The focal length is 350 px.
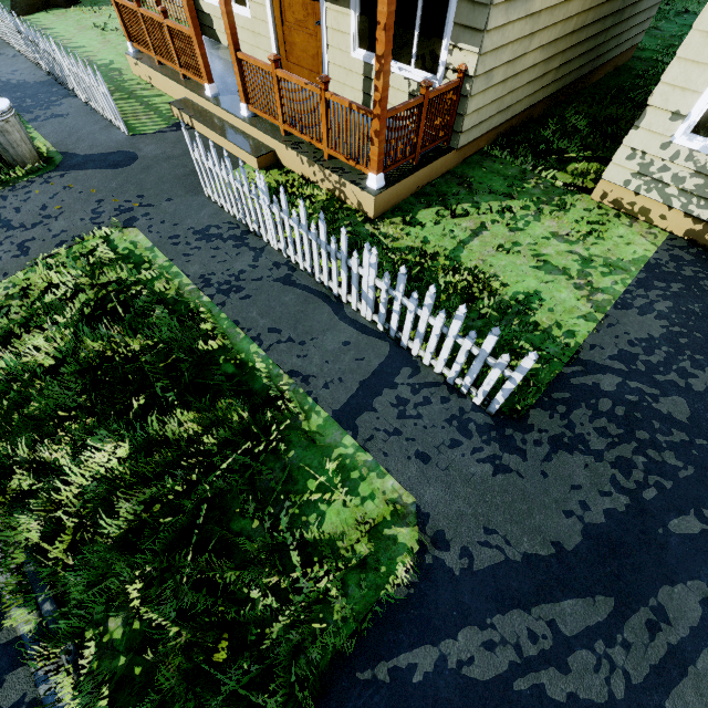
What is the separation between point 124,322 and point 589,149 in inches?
332

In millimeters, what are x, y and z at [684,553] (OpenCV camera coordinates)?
(2837, 1715, 3041)

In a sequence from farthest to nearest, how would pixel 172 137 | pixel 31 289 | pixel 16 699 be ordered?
pixel 172 137 > pixel 31 289 > pixel 16 699

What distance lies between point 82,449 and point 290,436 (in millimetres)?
1896

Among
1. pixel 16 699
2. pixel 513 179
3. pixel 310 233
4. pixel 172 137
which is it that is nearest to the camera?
pixel 16 699

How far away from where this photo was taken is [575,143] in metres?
6.86

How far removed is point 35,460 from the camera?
335cm

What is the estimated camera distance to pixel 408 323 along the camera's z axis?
3846 mm

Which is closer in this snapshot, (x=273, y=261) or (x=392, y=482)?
(x=392, y=482)

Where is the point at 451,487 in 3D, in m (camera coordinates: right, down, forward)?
(0.92, 1.25, 3.33)

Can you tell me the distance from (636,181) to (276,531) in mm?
6664

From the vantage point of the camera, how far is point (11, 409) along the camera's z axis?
3.71m

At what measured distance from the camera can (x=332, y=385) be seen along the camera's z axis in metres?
3.92

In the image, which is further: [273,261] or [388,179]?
[388,179]

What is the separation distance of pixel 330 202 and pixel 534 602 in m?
5.61

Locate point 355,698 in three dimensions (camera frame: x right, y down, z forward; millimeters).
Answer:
(12, 2477, 2545)

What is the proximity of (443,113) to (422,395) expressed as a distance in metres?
4.45

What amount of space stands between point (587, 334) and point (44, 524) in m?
6.01

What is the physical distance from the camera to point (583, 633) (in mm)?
2732

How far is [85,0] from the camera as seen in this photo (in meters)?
12.0

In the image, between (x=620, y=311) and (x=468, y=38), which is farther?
(x=468, y=38)

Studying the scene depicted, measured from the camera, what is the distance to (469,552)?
3029 mm

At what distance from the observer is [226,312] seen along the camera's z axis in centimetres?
450
